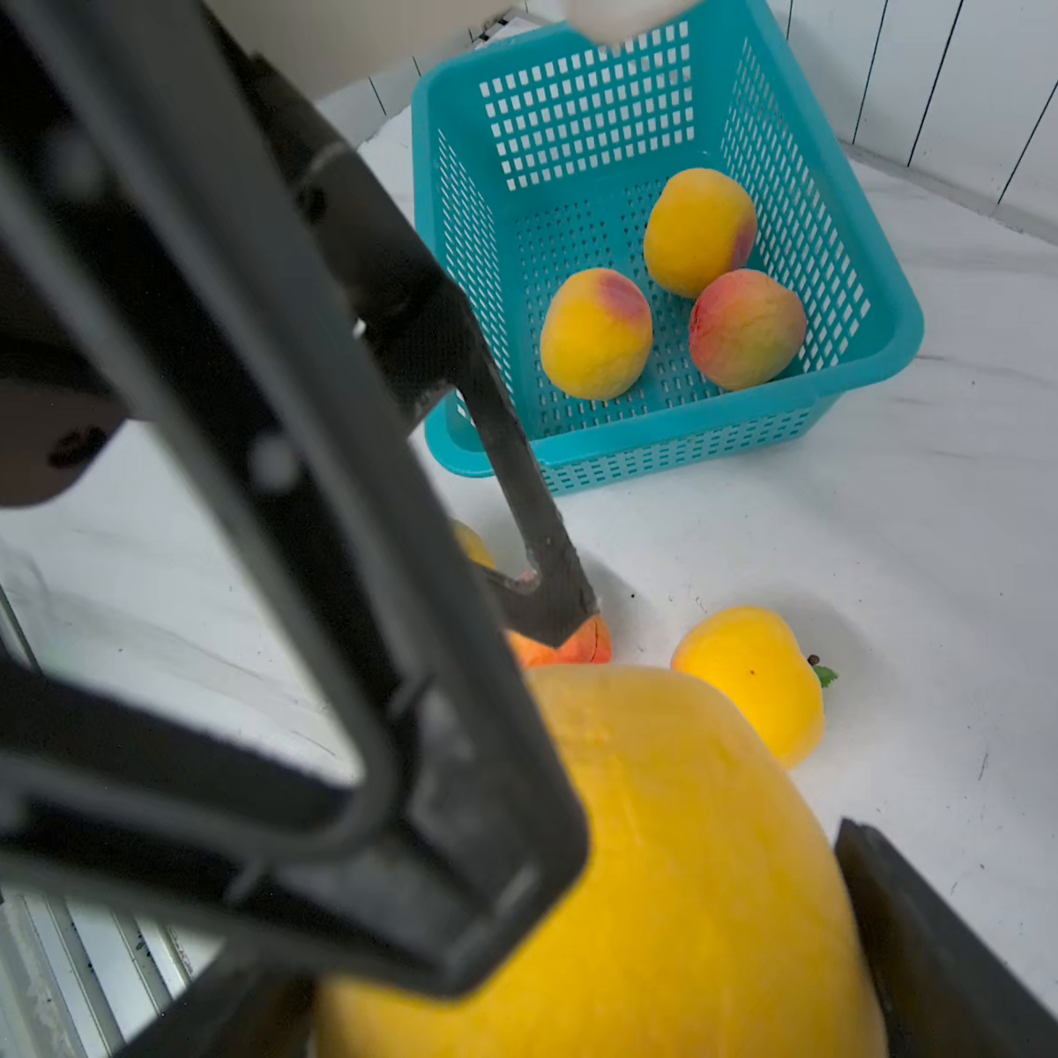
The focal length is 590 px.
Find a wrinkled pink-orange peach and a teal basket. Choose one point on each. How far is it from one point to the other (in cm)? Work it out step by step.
Wrinkled pink-orange peach: at (748, 314), depth ~ 35.7 cm
Teal basket: at (561, 126), depth ~ 49.0 cm
Gap in the image plane ~ 22.5 cm
Depth gap = 49.0 - 35.7 = 13.3 cm
Straight-line distance = sqrt(gap in the image plane**2 + depth gap**2) = sqrt(22.5**2 + 13.3**2) = 26.1 cm
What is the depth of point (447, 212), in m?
0.415
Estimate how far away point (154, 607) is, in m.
0.431
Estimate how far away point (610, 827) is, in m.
0.061
